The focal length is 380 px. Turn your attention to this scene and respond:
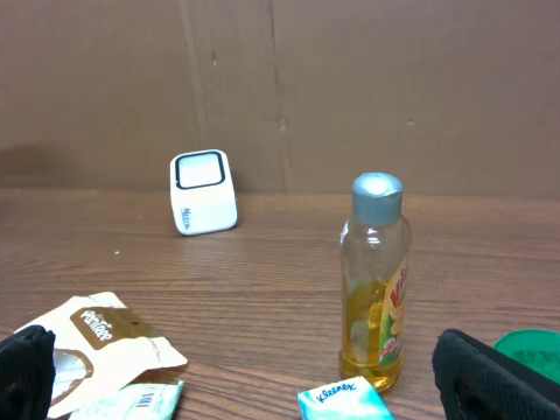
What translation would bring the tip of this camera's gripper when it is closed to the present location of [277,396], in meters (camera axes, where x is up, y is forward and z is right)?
(-0.110, 0.199, 0.004)

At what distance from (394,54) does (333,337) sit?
390mm

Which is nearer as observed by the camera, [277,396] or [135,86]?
[277,396]

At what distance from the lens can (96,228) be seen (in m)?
0.593

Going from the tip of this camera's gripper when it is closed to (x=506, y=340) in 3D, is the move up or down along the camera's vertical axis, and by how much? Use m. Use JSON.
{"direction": "down", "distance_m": 0.039}

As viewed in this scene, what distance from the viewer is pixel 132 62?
0.628 meters

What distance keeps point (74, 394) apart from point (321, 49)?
50.8cm

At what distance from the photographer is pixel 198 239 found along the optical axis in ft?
1.742

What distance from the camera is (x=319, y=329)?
357 millimetres

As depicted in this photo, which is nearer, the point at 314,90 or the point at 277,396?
the point at 277,396

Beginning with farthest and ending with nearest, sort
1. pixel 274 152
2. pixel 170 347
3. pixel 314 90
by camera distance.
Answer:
pixel 274 152 → pixel 314 90 → pixel 170 347

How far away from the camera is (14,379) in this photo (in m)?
0.076

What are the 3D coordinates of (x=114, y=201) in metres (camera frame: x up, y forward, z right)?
(0.017, 0.693, -0.312)

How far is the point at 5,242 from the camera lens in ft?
1.864

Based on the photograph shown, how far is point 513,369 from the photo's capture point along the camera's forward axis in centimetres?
7.4

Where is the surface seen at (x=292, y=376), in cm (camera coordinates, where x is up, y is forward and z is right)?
(-13.6, 31.0, 1.0)

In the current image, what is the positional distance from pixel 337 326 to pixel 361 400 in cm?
10.4

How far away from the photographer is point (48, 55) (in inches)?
26.17

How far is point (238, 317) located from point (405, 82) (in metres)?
0.393

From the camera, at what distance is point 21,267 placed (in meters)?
0.494

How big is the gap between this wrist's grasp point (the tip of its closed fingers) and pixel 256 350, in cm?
26.0

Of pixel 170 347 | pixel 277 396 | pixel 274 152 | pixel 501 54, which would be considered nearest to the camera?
pixel 277 396

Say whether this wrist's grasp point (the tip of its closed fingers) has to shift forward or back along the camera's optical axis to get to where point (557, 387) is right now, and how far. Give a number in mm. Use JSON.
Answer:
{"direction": "back", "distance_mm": 26}

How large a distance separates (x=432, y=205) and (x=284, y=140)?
9.74 inches

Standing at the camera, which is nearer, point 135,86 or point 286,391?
point 286,391

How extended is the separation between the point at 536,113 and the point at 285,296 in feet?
1.352

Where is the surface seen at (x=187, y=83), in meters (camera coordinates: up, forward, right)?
(0.212, 0.620, -0.155)
